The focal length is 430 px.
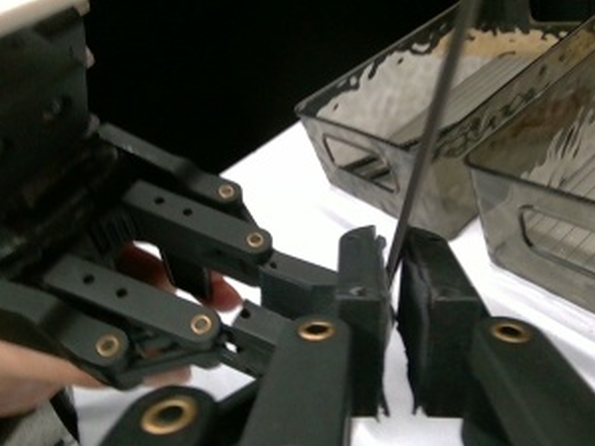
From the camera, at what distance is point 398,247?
0.298 feet

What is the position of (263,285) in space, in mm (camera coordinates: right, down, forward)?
(-10, 20, 140)

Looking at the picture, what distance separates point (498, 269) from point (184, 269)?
7.06 inches

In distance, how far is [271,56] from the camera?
87.9 cm

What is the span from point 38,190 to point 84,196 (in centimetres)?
1.3

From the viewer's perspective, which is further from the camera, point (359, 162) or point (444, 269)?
point (359, 162)

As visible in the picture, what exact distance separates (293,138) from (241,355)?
1.348ft

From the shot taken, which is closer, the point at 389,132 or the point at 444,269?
the point at 444,269

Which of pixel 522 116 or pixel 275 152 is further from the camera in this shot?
pixel 275 152

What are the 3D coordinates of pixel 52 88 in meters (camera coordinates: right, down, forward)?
(-0.071, -0.039, 0.135)

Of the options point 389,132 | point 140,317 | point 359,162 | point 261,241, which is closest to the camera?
point 140,317

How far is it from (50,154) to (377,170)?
0.267 m

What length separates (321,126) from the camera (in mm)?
330

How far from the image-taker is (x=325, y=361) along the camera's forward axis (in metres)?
0.060

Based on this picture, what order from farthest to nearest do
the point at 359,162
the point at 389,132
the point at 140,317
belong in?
the point at 389,132 → the point at 359,162 → the point at 140,317

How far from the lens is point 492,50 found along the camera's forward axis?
46.0cm

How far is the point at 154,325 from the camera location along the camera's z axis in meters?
0.120

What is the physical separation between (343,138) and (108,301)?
0.730 ft

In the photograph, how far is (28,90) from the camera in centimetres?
12.7

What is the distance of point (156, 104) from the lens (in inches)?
31.76

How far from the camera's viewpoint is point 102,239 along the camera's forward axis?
15.1 cm

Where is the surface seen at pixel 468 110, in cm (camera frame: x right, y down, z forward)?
(16.3, -10.7, 39.9)

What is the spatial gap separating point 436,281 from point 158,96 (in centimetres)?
81.3
